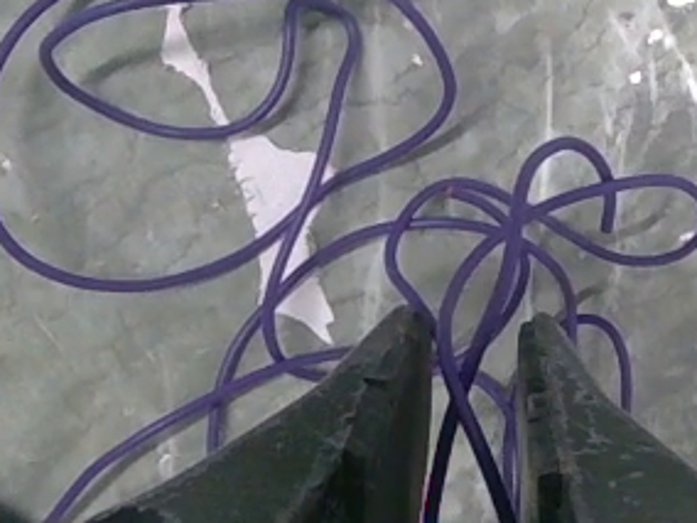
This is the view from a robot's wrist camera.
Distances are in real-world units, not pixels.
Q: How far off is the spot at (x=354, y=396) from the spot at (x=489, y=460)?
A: 3.7 inches
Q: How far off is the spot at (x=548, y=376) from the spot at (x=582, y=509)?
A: 1.3 inches
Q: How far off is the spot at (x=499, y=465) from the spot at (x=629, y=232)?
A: 2.0 inches
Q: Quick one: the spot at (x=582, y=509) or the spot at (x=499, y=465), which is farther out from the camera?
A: The spot at (x=499, y=465)
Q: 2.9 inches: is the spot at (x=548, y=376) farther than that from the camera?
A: Yep
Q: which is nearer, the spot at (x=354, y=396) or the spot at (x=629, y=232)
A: The spot at (x=354, y=396)
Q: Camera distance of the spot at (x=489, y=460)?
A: 7.8 inches
